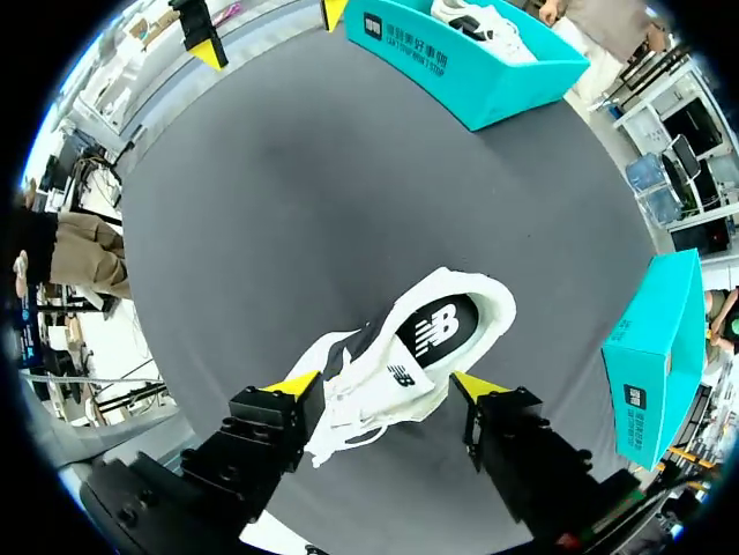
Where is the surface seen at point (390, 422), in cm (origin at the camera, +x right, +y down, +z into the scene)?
(0.2, 11.2, 17.5)

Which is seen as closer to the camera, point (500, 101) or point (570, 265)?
point (500, 101)

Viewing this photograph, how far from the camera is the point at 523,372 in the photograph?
275mm

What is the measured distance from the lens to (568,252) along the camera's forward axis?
0.932 feet

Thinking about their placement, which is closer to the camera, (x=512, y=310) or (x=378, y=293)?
(x=512, y=310)

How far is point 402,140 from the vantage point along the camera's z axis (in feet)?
0.953

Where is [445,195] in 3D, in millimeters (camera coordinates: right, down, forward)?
(72, -112, 286)

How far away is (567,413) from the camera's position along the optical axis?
0.890ft

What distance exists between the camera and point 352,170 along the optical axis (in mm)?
287

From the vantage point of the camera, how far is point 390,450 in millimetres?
268

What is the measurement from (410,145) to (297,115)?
18.8 cm

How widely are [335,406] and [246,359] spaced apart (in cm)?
16.9

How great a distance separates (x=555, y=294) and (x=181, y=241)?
0.572 metres

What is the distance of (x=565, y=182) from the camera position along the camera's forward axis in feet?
0.954

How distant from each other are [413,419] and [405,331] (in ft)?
0.300

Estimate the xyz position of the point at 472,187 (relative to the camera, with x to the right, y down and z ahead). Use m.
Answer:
(0.111, -0.127, 0.287)

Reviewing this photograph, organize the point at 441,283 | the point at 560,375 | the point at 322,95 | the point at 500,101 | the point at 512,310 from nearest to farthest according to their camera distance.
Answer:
the point at 512,310, the point at 441,283, the point at 500,101, the point at 560,375, the point at 322,95

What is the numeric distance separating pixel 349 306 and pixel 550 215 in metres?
0.309

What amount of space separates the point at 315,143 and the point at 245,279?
20.9 cm

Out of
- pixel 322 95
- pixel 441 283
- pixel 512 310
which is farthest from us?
pixel 322 95

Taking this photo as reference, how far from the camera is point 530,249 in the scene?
284 mm

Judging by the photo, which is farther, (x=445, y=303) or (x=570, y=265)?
(x=570, y=265)

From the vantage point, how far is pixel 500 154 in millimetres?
291
